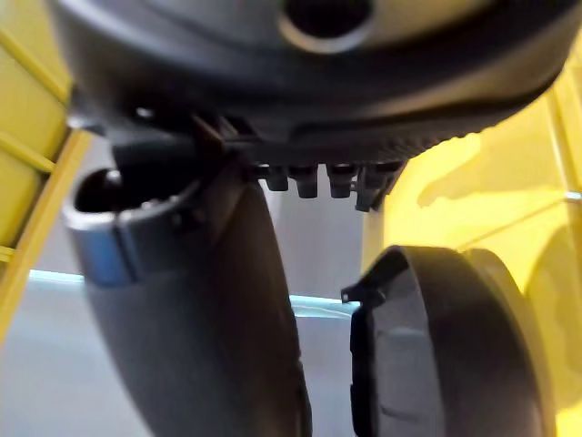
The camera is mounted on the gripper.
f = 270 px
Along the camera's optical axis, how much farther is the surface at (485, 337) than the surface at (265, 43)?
~7.2 centimetres.
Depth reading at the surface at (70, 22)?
~4.5 centimetres.
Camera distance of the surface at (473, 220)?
~17.0 centimetres.
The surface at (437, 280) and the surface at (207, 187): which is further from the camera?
The surface at (437, 280).
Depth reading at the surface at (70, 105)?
~5.9 centimetres.
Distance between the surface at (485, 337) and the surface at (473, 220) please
~7.8 centimetres.
